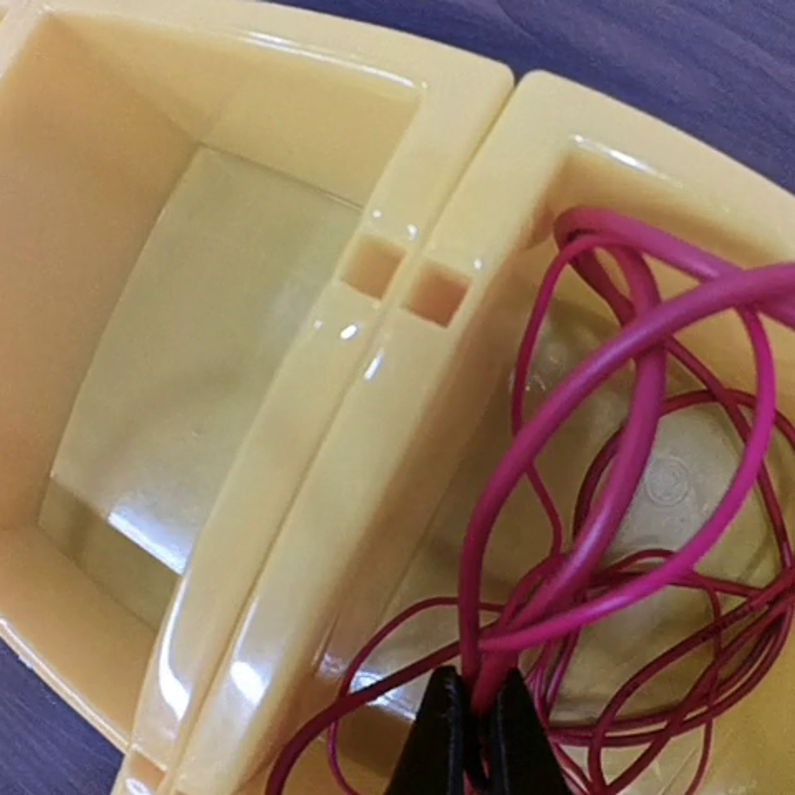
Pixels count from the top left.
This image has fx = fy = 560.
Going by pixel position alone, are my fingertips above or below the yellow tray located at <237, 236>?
below
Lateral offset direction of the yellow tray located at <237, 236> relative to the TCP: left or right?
left
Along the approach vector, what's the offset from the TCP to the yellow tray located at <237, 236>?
about 9.4 cm
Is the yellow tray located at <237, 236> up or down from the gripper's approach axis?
up
